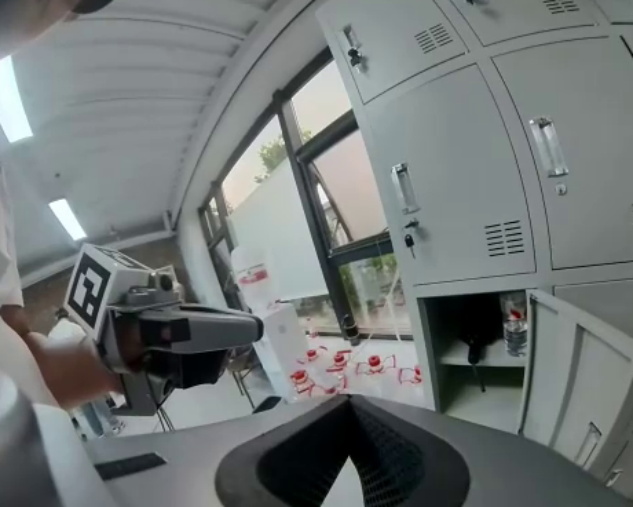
- Depth to point [384, 145], please. In feet, please. Number only.
= 1.5
- Find the depth of the open locker at [485, 400]. In feet, please. Number only.
= 1.4
- Depth to the umbrella at [472, 331], please. In feet, please. Number only.
= 1.6
- Does point [357, 291] or point [233, 394] sit farther from the camera?
= point [233, 394]
- Estimate the distance between the camera and point [500, 419]. In feet, please. Number only.
= 1.1
- Find the distance between the umbrella at [472, 331] and the open locker at [485, 400]. In feet, please. Number only.
= 0.9
- the depth at point [344, 152] in feet? Number only.
= 4.9
